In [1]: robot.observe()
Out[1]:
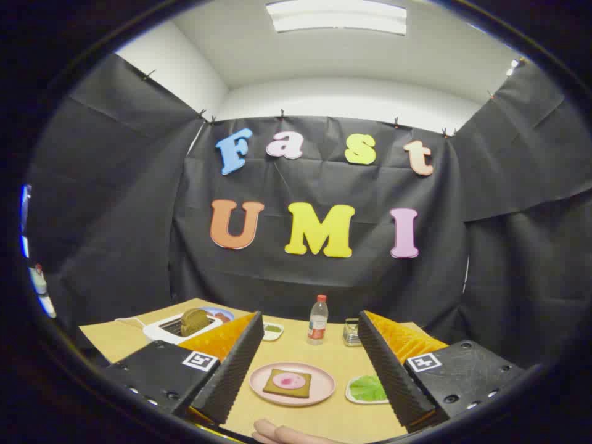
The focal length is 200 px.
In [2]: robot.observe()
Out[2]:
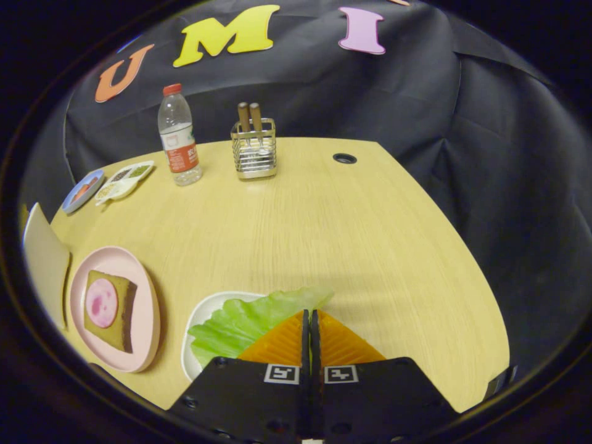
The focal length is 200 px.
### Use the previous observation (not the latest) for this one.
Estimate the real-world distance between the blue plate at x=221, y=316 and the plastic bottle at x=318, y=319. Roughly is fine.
approx. 43 cm

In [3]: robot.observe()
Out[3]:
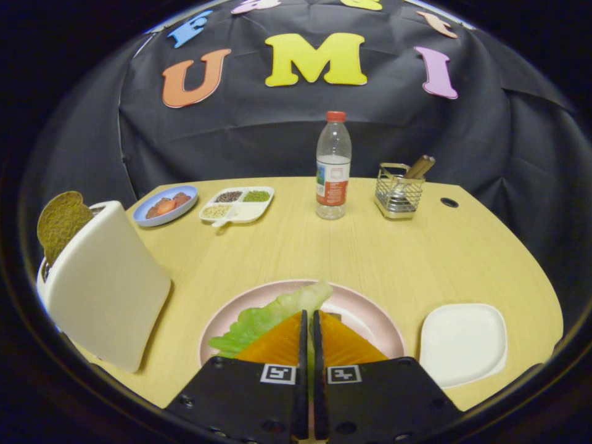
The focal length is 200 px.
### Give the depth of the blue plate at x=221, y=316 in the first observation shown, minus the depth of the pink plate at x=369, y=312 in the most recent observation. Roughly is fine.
53 cm

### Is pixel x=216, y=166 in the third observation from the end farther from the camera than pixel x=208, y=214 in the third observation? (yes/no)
yes

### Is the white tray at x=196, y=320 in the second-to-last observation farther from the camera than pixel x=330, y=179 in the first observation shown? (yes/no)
no

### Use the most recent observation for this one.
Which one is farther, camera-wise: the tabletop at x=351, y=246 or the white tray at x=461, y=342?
the tabletop

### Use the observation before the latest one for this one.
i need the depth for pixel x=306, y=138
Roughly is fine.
approx. 56 cm

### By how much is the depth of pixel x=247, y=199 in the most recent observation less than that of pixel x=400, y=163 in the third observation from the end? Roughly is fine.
54 cm

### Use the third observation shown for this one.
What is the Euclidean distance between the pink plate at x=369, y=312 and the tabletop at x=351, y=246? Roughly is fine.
approx. 16 cm

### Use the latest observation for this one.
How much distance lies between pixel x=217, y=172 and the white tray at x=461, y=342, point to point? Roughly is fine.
approx. 89 cm

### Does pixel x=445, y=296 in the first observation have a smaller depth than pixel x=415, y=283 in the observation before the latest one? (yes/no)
no

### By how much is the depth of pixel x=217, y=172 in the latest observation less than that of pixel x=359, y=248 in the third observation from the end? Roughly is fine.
27 cm

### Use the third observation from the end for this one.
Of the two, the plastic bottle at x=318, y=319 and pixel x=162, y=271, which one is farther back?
pixel x=162, y=271

